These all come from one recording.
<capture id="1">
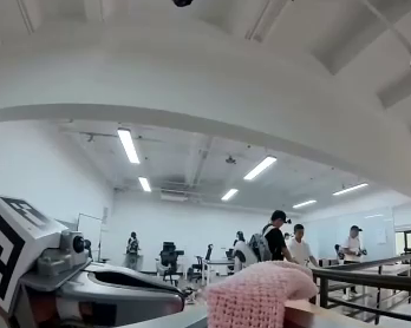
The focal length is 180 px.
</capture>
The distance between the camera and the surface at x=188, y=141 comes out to 14 ft.
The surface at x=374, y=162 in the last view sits 6 ft from the camera.
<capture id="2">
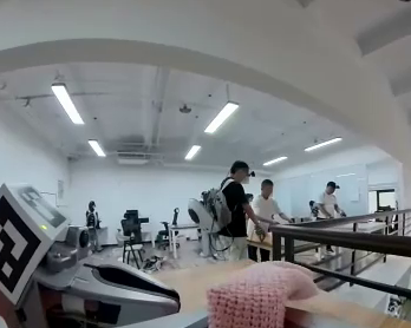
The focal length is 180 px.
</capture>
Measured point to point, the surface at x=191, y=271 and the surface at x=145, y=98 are 12 ft apart.
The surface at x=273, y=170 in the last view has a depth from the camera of 22 ft.
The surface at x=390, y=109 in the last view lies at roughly 8 ft from the camera.
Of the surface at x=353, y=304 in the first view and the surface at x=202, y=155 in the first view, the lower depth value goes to the surface at x=353, y=304 in the first view.
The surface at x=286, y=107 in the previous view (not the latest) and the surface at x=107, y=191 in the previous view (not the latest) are 20 ft apart.
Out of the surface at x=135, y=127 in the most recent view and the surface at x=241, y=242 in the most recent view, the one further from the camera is the surface at x=135, y=127 in the most recent view.
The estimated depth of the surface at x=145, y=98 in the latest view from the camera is 12 ft.
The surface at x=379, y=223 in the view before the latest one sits 12 ft from the camera.
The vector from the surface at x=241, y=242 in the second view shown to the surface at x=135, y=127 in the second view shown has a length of 14 ft.
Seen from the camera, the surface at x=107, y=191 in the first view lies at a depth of 20 ft.
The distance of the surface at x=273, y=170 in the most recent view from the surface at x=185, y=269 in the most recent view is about 20 ft.
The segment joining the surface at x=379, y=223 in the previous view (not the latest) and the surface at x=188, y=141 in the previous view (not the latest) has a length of 19 ft.
